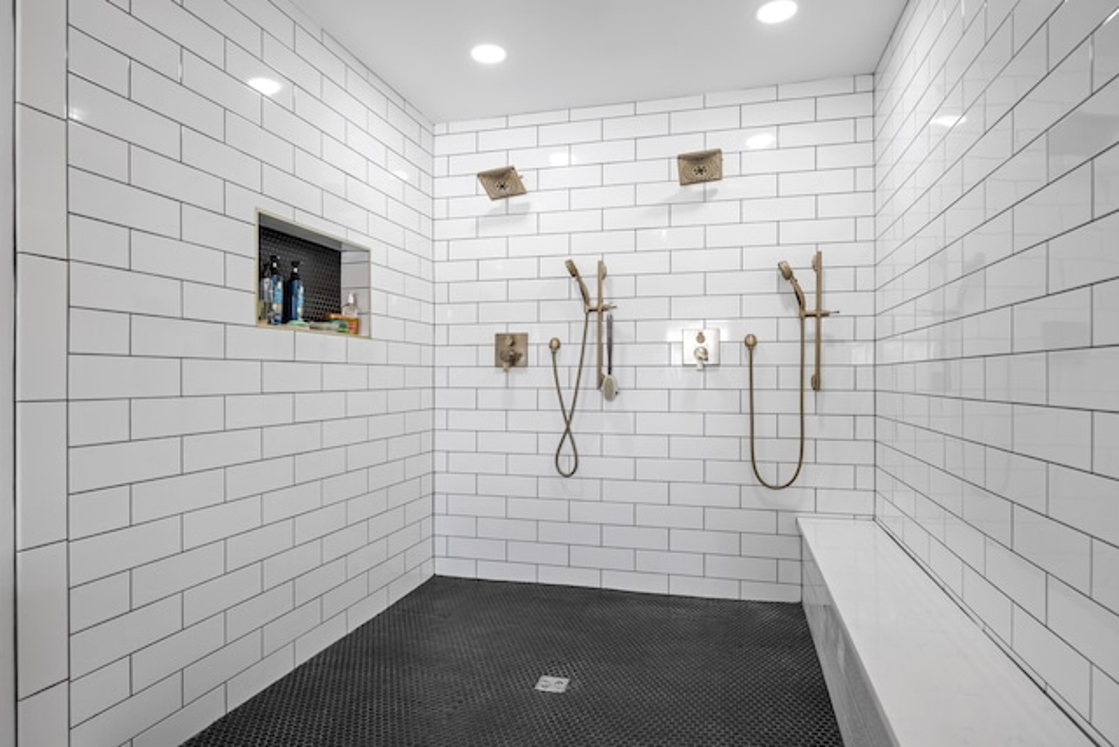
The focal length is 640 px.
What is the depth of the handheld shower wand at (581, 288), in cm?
316.0
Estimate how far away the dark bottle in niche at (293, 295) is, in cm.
254.7
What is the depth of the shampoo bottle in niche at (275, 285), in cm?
244.7
